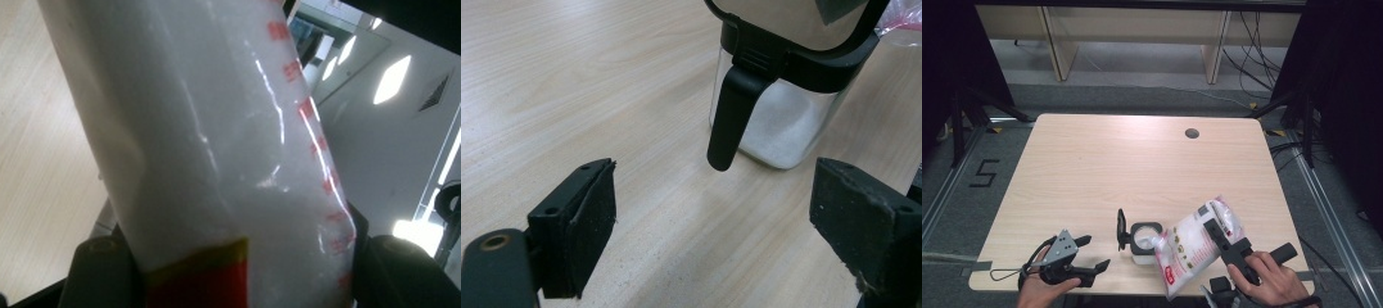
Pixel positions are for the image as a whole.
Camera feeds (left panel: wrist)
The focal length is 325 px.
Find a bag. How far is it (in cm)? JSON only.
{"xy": [213, 171], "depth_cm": 6.4}
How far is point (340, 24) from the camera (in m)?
3.46
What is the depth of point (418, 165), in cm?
267.5
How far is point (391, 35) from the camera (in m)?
3.23
